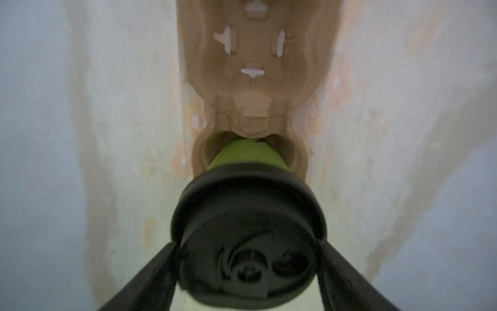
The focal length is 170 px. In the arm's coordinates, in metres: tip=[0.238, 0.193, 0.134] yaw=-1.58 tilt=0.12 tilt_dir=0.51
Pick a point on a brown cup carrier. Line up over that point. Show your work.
Brown cup carrier: pixel (255, 67)
Spot straight below the gripper: (243, 249)
Offset right in the image ≈ 0.006 m
Offset up in the image ≈ 0.089 m
Image right, in the arm's axes = (cos(yaw), sin(yaw)) = (cos(-1.58), sin(-1.58)) = (-0.009, -1.000)
Image up, in the arm's axes = (-sin(yaw), cos(yaw)) = (1.000, -0.009)
Move = offset right · image right + offset up · image up = 0.006 · (-0.009, -1.000) + 0.089 · (1.000, -0.009) = (0.089, -0.007) m
Target = tip + move = (0.238, 0.193) + (0.089, -0.007) = (0.327, 0.186) m
Distance to move = √(0.089² + (-0.007)²) = 0.089 m
Lined up to begin with (within 0.02 m)? 0.089 ≥ 0.02, so no
